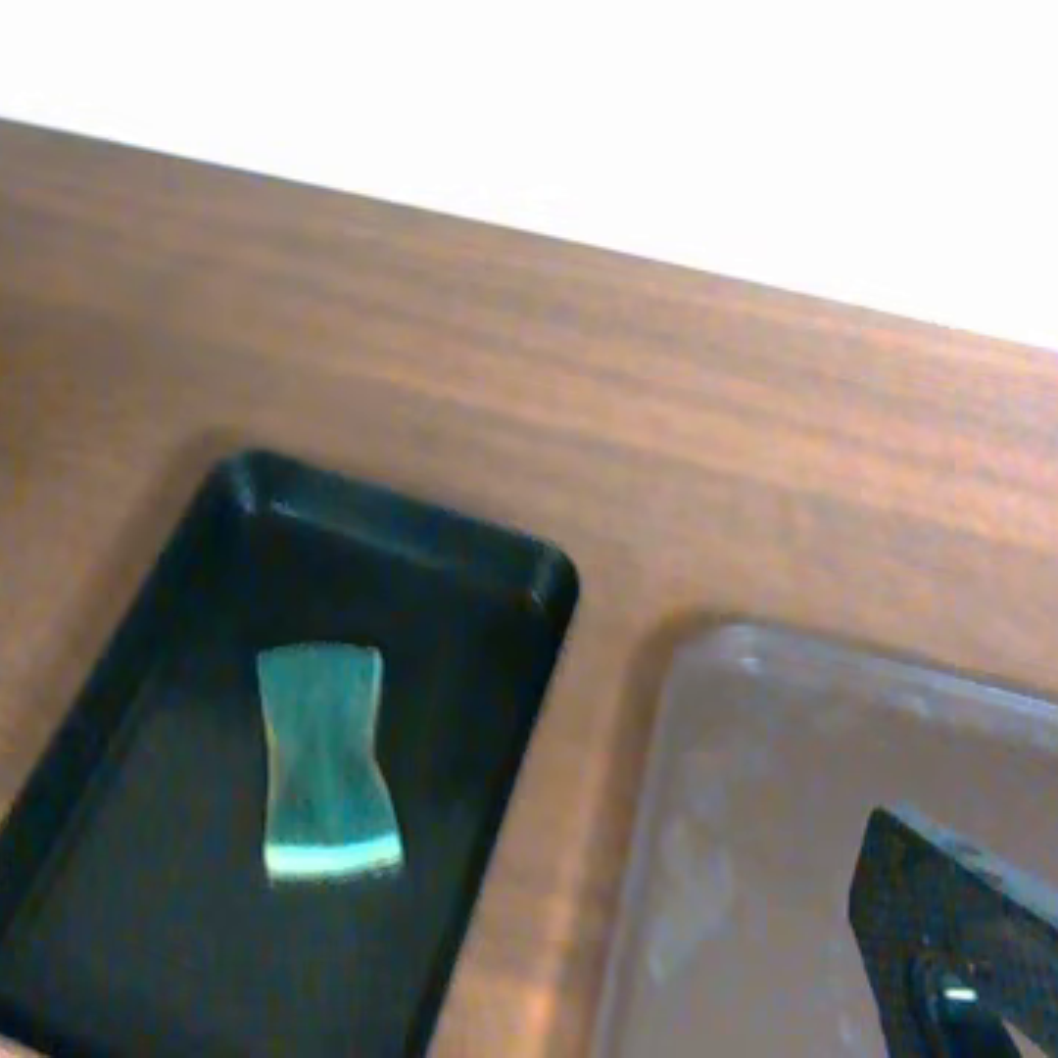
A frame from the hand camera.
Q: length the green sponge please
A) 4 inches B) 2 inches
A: A
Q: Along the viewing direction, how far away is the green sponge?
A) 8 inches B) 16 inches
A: B
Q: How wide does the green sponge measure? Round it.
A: 2 inches.
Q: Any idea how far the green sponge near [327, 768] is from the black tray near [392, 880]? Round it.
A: 2 inches.
